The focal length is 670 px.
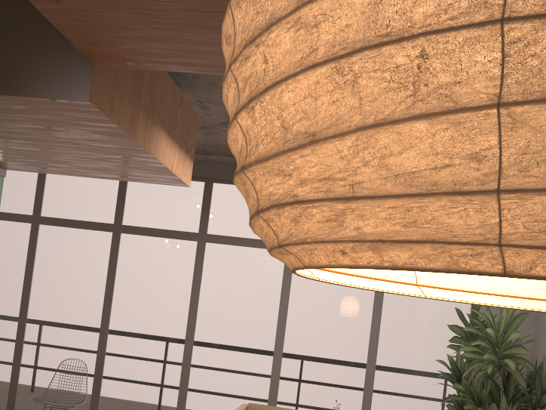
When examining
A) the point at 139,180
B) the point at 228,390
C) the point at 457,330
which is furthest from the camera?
the point at 228,390

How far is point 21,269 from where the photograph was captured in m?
7.75

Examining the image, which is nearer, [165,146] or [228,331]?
[165,146]

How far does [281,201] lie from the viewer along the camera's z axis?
0.31 meters

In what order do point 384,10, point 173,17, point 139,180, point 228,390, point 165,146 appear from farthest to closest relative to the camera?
point 228,390
point 139,180
point 165,146
point 173,17
point 384,10

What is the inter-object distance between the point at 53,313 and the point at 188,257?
68.8 inches

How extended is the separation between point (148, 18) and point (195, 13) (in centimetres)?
21

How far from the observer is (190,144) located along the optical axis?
5.24 metres

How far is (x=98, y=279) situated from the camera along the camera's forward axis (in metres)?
7.63

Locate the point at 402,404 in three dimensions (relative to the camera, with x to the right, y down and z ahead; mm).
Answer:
(1392, 2137, 7053)

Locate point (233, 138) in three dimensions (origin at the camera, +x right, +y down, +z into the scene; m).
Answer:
(-0.02, -0.04, 0.36)

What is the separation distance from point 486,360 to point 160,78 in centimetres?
350

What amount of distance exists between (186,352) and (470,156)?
740 cm

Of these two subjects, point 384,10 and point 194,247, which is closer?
point 384,10

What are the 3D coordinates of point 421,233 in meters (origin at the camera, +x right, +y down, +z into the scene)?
(0.06, 0.01, 0.26)

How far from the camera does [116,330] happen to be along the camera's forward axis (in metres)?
7.51

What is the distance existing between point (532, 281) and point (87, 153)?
13.8 feet

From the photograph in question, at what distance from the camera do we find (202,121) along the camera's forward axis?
6.36 m

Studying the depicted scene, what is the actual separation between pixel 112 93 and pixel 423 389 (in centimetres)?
500

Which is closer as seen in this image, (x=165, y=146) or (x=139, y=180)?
(x=165, y=146)

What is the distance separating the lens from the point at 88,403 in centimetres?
740

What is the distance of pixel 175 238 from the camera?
7.61 meters

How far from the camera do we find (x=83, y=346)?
752cm
